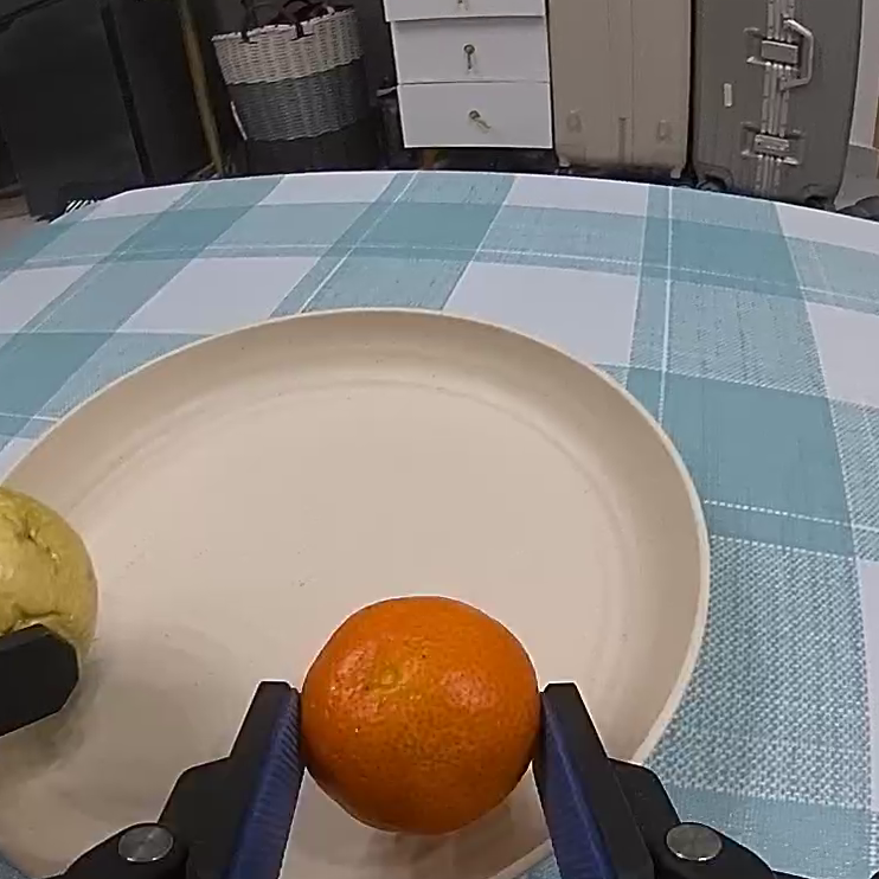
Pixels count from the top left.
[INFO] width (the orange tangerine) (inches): 1.5
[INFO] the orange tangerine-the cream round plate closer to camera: orange tangerine
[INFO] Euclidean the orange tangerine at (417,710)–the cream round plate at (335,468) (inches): 4.7
